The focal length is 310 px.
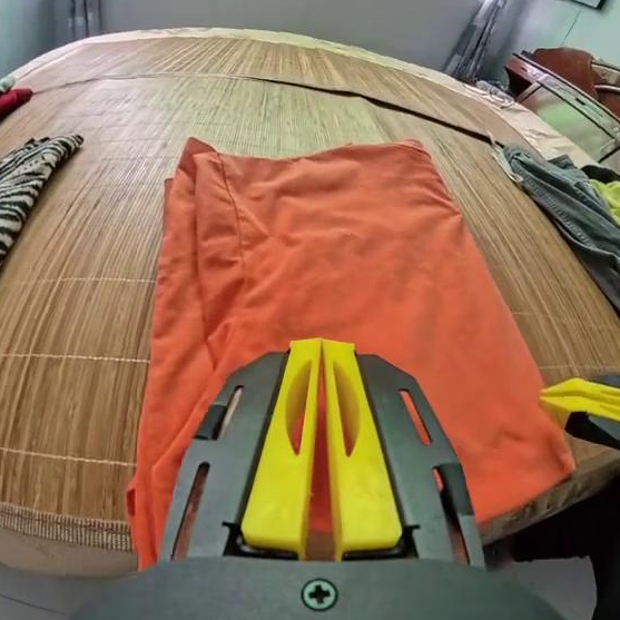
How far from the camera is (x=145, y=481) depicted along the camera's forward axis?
0.437 feet

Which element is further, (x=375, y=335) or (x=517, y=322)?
(x=517, y=322)

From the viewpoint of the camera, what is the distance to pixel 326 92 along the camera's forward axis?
0.611 metres

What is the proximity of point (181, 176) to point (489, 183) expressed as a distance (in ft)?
1.745

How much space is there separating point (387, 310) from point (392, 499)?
0.190 metres

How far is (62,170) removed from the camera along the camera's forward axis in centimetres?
30.8

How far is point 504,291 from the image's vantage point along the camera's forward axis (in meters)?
0.323

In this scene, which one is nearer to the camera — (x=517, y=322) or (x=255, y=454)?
(x=255, y=454)

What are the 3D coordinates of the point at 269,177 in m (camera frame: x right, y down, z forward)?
(-0.044, -0.145, 0.330)

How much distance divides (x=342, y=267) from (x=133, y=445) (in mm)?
203

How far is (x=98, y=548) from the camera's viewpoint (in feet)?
0.386

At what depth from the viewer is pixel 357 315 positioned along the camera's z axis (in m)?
0.232

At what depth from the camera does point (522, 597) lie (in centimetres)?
3.4

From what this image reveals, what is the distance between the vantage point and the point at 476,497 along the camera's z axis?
0.162 meters

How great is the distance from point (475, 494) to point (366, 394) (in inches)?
5.65

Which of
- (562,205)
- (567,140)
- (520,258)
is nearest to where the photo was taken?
(520,258)

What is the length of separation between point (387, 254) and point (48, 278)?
11.91 inches

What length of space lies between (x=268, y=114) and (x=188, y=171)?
0.923 ft

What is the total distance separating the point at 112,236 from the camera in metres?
0.254

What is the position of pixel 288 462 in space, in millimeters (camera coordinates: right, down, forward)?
(-6, 38, 73)

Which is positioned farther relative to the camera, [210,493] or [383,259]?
[383,259]

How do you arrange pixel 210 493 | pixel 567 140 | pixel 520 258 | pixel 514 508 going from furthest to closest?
pixel 567 140, pixel 520 258, pixel 514 508, pixel 210 493

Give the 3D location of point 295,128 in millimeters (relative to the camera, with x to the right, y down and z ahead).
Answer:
(-24, -288, 458)
